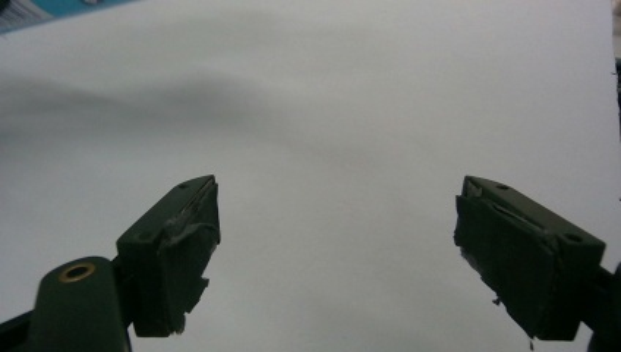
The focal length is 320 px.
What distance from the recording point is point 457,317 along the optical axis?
159 millimetres

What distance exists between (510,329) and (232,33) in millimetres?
323

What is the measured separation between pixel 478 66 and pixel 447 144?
99 mm

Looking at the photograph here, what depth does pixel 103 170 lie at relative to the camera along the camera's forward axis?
222 mm

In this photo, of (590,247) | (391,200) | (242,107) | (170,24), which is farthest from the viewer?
(170,24)

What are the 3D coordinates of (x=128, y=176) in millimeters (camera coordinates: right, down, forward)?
(-125, 1, 218)

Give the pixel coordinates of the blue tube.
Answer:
(46, 11)

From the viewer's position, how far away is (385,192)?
20.2 cm

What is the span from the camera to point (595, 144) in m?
0.219

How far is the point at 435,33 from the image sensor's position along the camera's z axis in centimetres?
30.3

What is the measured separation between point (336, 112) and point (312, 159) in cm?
4.9

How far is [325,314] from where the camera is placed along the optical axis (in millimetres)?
162

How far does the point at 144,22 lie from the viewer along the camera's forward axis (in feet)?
1.108

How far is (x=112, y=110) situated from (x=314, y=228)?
196 millimetres

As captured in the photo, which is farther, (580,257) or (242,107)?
(242,107)

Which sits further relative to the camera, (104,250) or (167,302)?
(104,250)

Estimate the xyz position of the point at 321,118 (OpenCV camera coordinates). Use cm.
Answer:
(0.9, -4.4, 24.2)

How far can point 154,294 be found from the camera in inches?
2.64
